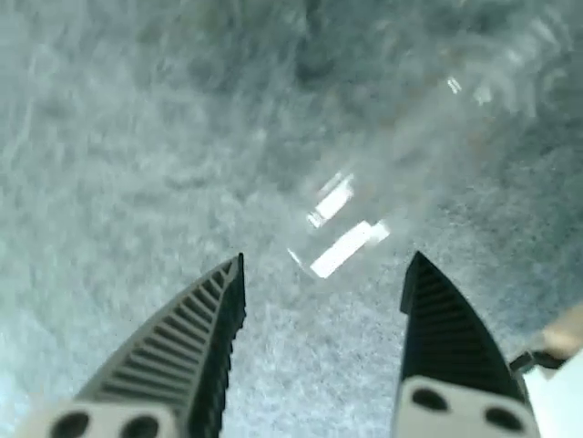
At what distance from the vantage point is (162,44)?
161 mm

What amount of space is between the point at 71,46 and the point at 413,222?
15.9 cm

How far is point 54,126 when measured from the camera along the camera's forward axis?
0.586ft

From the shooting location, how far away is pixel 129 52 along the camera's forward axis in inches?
6.43

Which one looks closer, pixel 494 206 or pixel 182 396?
pixel 182 396

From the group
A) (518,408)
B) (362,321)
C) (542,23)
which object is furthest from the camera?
(362,321)

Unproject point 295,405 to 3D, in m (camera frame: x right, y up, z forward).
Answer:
(0.003, -0.101, 0.226)

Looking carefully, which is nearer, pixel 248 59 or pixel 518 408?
pixel 518 408

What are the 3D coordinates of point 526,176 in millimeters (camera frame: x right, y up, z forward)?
(97, 19, 170)

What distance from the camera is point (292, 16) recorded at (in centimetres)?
15.3

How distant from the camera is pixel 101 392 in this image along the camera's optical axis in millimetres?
80

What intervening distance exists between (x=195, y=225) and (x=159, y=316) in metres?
0.090

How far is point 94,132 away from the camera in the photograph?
7.00 inches

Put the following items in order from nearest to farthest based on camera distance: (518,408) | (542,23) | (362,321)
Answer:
(518,408), (542,23), (362,321)

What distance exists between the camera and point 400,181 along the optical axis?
174mm

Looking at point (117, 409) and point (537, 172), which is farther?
point (537, 172)

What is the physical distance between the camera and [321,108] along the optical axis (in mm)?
165

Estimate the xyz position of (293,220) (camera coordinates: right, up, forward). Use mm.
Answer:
(1, 1, 184)

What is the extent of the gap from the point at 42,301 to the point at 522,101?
24.3cm

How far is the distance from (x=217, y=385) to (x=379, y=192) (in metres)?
0.109

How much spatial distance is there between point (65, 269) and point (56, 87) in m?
0.088

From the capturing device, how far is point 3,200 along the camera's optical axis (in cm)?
19.6

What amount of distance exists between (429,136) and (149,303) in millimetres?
155
